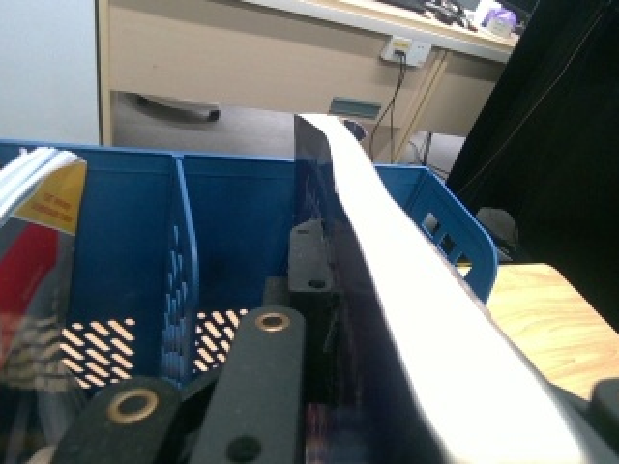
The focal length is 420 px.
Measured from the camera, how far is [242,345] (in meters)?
0.07

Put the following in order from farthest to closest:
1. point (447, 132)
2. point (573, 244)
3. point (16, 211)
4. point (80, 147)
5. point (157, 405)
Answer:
point (447, 132)
point (573, 244)
point (80, 147)
point (16, 211)
point (157, 405)

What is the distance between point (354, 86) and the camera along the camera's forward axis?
157.4 cm

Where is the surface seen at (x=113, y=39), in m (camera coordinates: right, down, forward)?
(-0.586, -0.575, 1.233)

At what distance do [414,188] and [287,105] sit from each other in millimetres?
1350

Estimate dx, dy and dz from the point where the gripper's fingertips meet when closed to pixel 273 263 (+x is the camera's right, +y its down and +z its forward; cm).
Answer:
(-3.2, 1.4, 17.6)

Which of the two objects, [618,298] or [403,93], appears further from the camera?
[403,93]

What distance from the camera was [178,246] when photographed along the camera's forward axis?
201 mm

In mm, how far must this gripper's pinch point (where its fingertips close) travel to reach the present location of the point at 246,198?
141

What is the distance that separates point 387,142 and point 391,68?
0.33 metres

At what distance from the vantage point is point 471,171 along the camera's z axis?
1.65 meters

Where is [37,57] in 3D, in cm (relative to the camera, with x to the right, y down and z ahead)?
(-77.3, -49.8, 116.8)

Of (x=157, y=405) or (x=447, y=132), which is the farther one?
(x=447, y=132)

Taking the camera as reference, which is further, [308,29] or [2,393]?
[308,29]

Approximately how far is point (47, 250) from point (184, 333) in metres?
0.08

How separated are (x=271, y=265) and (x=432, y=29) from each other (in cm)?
150.9

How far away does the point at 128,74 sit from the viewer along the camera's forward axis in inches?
51.85

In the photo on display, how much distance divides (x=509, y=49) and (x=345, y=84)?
67.5cm

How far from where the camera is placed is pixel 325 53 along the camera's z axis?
1.45m

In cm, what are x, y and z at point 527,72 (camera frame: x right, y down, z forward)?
(72.7, -53.4, 141.0)

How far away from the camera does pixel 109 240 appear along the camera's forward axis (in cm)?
23.2

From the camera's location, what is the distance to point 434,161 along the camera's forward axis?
6.931ft

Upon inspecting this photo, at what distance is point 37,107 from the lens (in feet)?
4.15

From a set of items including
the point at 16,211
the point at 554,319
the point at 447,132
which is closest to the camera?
the point at 16,211

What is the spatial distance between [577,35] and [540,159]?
47.1cm

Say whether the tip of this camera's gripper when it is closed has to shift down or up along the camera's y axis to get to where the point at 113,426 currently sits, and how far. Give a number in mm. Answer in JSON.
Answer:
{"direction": "down", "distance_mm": 19}

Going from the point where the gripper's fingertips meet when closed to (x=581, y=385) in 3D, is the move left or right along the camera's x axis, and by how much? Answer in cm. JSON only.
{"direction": "right", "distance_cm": 35.5}
